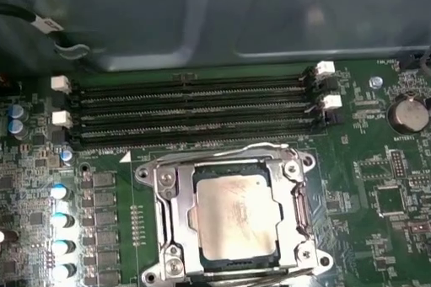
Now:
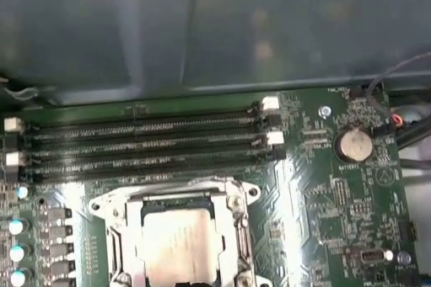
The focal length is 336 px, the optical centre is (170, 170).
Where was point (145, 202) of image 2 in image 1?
[197, 168]
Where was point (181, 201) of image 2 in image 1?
[234, 169]
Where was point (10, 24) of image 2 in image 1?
out of view
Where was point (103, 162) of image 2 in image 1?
[150, 127]
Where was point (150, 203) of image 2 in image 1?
[202, 169]
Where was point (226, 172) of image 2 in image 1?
[278, 140]
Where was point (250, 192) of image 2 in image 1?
[304, 161]
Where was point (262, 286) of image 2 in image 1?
[322, 260]
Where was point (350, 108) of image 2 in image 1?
[401, 79]
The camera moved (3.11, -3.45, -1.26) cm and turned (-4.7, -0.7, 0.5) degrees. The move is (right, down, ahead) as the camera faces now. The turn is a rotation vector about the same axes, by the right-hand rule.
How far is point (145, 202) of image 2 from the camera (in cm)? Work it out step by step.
In image 1: (197, 168)
Lens distortion: small
Corrected for the turn = (197, 168) rotated by (4.7, 0.7, -0.5) degrees = (201, 140)
Disparity in y = 140 - 202 = -62 px
Pixels from centre = 140 - 170 = -30 px
Depth = (focal length * move down - pixels from centre * move ahead) / disparity = (336 * (-3.45) - (-30) * (-1.26)) / (-62) = (-1159.2 - 37.8) / (-62) = -1197 / (-62) = 19.3 cm
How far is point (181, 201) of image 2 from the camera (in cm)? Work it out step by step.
In image 1: (234, 169)
Lens distortion: small
Corrected for the turn = (234, 169) rotated by (4.7, 0.7, -0.5) degrees = (238, 141)
Disparity in y = 141 - 201 = -60 px
Pixels from centre = 141 - 170 = -29 px
Depth = (focal length * move down - pixels from centre * move ahead) / disparity = (336 * (-3.45) - (-29) * (-1.26)) / (-60) = (-1159.2 - 36.54) / (-60) = -1195.74 / (-60) = 19.9 cm
